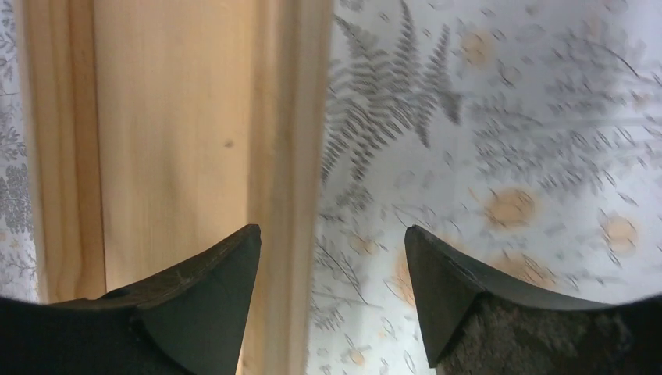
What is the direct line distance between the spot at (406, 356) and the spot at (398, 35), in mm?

Approximately 184 mm

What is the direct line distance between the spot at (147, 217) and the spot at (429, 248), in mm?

Approximately 263 mm

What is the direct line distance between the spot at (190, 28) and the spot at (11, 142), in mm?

Approximately 300 mm

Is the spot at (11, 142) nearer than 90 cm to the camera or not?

Yep

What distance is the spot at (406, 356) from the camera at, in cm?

Approximately 20.3 cm

